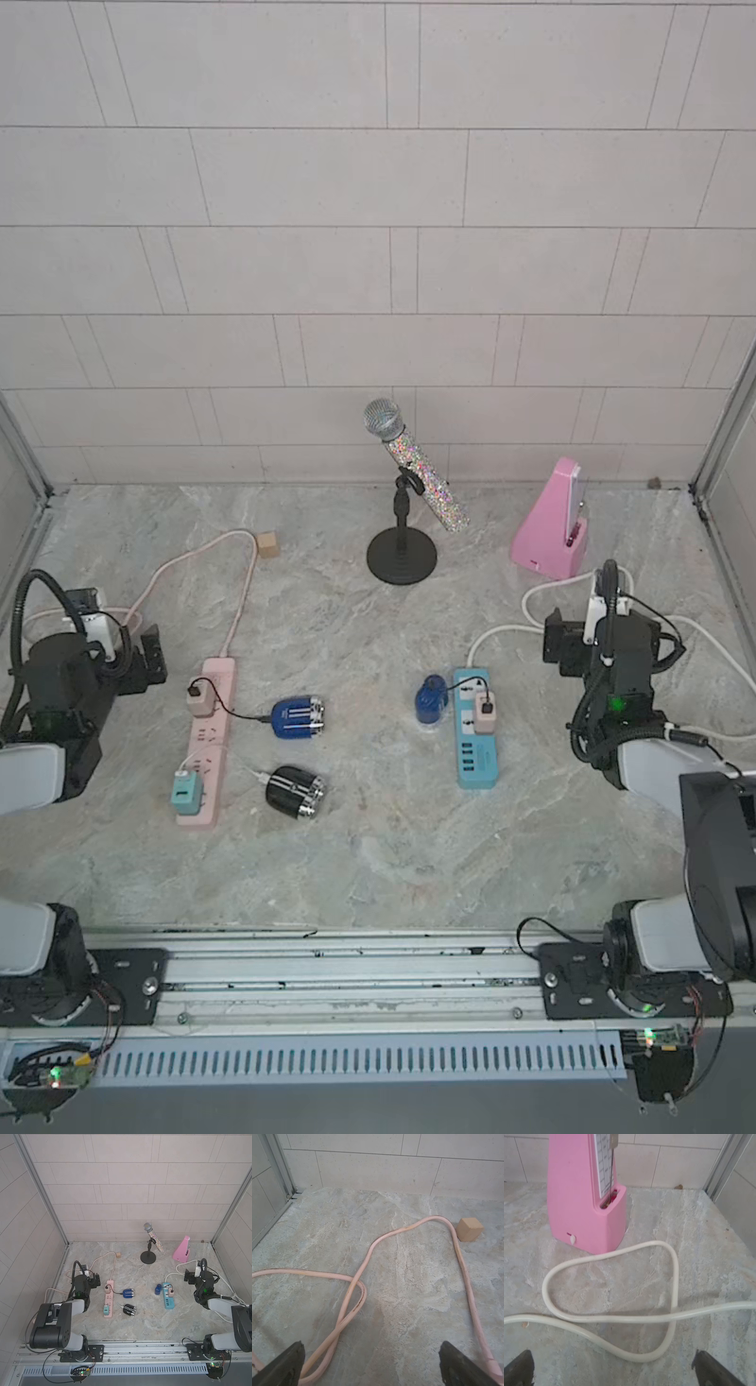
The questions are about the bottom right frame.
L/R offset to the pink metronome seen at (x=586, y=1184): left by 0.033m
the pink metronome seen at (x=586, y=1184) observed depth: 0.192m
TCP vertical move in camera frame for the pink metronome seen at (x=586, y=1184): up
